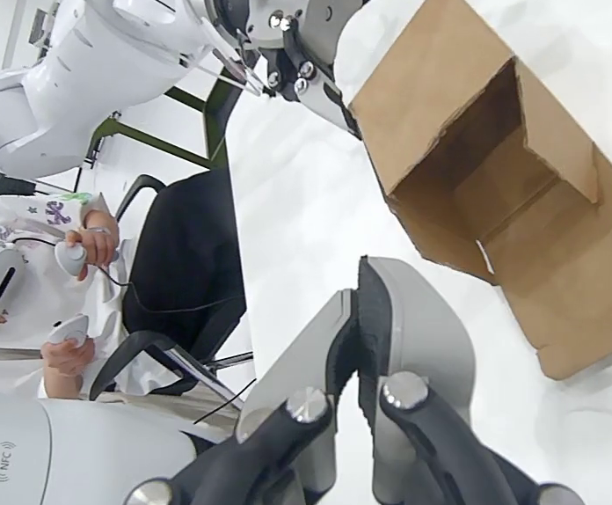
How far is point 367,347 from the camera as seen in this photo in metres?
0.102

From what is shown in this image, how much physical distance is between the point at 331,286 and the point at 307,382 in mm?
292

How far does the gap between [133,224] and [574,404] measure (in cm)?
110.2

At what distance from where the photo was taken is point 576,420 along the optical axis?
0.175 metres

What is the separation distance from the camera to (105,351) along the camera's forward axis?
0.913 meters

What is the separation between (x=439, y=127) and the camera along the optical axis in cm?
18.7

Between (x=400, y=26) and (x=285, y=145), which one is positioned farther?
(x=285, y=145)

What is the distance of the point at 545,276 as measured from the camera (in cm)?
19.9

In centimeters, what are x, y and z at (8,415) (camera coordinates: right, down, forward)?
(-29.8, 16.3, 44.3)

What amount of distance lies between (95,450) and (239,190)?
365mm

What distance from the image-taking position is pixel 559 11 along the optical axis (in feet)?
0.783

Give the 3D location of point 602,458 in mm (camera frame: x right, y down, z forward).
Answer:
(132, 92, 160)

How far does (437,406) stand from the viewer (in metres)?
0.075

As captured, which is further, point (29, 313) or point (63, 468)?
point (29, 313)

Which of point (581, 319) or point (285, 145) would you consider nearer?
point (581, 319)

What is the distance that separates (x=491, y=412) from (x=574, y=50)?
0.701ft

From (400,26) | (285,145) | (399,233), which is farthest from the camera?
(285,145)

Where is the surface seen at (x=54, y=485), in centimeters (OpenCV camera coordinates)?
(-24.5, 22.4, 41.7)

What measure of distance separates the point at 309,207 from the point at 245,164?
217mm

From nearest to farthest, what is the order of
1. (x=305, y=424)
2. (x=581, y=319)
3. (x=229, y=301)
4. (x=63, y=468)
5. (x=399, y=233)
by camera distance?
(x=305, y=424) < (x=581, y=319) < (x=399, y=233) < (x=63, y=468) < (x=229, y=301)

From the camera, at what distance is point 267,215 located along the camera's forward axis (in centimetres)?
52.6

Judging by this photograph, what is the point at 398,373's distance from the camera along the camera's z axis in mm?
81

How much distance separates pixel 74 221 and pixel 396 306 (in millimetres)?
1016
